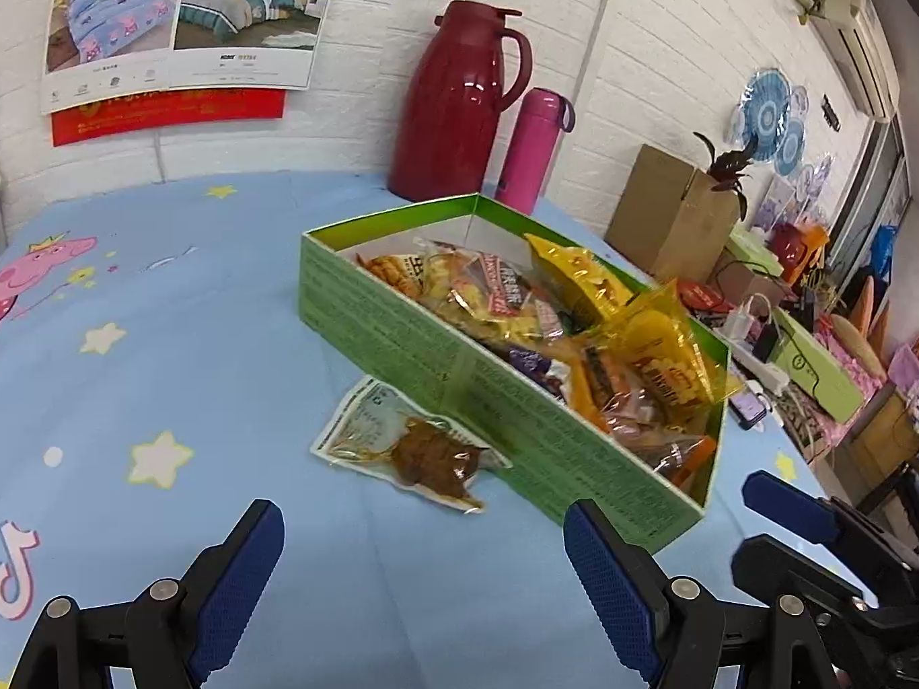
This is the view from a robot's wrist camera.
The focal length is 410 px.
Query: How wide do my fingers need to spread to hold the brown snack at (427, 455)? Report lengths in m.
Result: It's about 0.029 metres across.
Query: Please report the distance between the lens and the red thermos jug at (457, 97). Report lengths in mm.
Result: Its depth is about 423 millimetres.
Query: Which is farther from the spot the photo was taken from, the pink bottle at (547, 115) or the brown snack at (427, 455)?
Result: The pink bottle.
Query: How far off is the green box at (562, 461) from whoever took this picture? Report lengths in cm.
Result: The green box at (562, 461) sits about 19.3 centimetres away.
